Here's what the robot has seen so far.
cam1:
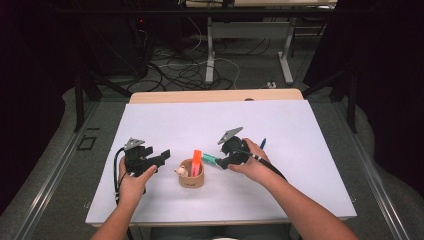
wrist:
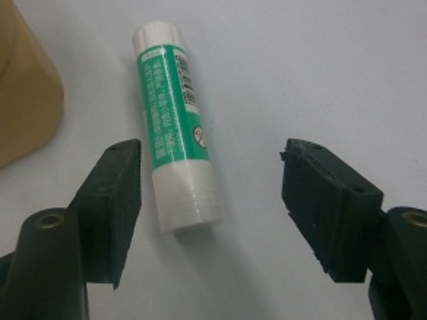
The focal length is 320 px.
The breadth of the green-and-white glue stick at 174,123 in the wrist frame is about 2.3 cm.
